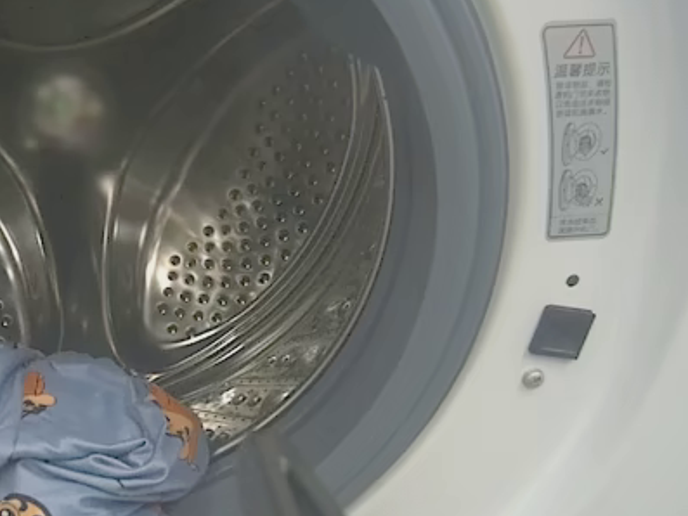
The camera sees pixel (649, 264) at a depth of 383 millimeters.
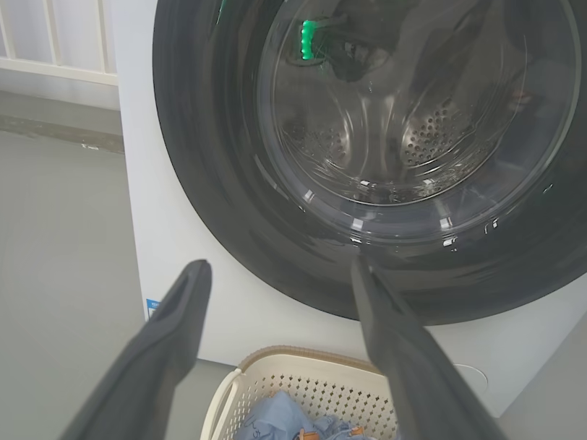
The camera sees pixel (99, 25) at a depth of 1209 millimeters.
